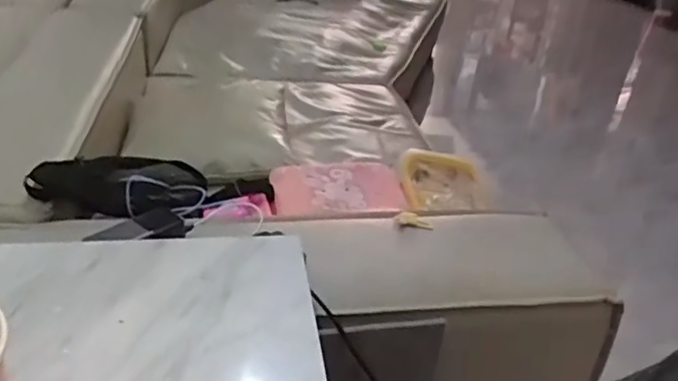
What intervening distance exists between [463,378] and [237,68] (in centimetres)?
148.1

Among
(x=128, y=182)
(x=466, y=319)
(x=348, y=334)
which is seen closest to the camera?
(x=348, y=334)

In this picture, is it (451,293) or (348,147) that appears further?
(348,147)

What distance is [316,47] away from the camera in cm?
239.3

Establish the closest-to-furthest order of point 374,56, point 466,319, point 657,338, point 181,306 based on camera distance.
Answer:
point 181,306, point 466,319, point 657,338, point 374,56

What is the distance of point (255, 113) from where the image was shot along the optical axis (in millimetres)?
1460

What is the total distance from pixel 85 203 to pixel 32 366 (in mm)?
437

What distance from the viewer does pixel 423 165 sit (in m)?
1.312

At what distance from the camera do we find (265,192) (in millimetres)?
1032

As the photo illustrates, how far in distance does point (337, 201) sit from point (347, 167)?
0.316ft

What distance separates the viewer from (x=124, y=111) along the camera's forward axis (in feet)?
4.811

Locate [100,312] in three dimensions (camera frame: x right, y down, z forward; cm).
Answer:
(-24.7, 12.6, 61.5)

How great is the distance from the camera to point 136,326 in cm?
60.7

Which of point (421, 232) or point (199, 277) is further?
point (421, 232)

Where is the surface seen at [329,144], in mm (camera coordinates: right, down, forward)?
(-24, -115, 1492)

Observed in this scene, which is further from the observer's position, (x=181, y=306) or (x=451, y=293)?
(x=451, y=293)

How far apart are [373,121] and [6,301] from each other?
121.4cm

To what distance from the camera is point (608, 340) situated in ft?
2.830

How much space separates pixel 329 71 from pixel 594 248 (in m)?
1.063

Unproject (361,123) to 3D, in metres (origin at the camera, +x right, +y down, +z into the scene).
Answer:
(0.063, -0.187, 1.665)

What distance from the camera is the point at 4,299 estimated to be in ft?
2.018

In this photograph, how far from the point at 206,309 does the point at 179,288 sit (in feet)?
0.174

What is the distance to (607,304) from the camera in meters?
0.829
